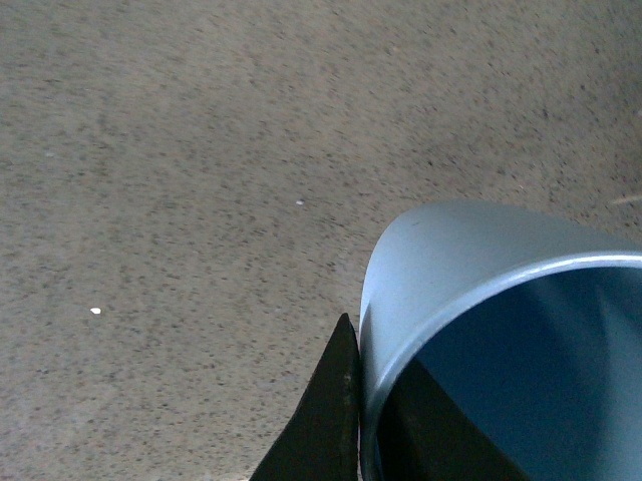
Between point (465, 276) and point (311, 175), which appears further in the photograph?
point (311, 175)

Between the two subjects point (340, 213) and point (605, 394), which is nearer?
point (605, 394)

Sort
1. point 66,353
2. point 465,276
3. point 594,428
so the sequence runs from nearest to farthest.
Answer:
point 465,276 → point 594,428 → point 66,353

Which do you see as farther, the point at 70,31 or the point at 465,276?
the point at 70,31

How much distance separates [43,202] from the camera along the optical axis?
0.26 metres

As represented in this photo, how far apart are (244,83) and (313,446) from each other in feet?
0.83

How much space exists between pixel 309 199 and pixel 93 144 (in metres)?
0.15

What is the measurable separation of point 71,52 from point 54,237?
0.13 meters

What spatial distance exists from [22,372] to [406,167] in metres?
0.29

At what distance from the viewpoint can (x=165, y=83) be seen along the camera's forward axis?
0.27 m

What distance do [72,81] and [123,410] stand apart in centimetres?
22.2

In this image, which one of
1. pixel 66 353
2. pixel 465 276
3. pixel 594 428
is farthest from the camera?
pixel 66 353

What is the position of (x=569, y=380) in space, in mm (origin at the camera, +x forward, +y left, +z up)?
(126, -79, -43)

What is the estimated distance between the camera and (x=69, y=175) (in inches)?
10.40

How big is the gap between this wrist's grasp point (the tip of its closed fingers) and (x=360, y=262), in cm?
16.1

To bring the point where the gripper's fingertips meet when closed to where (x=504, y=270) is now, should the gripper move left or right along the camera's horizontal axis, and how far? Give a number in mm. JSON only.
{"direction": "right", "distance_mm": 22}

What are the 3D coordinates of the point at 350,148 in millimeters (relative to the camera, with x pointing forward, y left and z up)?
(263, -20, 64)

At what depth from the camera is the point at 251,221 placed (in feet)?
0.86

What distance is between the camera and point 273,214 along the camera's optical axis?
262 mm

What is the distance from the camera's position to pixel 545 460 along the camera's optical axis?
0.12 meters

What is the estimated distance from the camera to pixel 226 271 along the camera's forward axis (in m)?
0.26

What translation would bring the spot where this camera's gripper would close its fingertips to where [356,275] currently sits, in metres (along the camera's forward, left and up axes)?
(0.159, -0.015, 0.003)

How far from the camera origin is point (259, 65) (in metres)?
0.27

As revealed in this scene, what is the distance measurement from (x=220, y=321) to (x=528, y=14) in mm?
288

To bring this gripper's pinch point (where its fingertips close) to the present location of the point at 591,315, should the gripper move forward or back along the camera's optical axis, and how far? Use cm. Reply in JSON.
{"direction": "forward", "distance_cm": 2.4}

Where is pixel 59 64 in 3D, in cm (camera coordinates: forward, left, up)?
(26.7, 17.6, 12.3)

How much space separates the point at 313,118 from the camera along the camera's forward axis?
0.26 meters
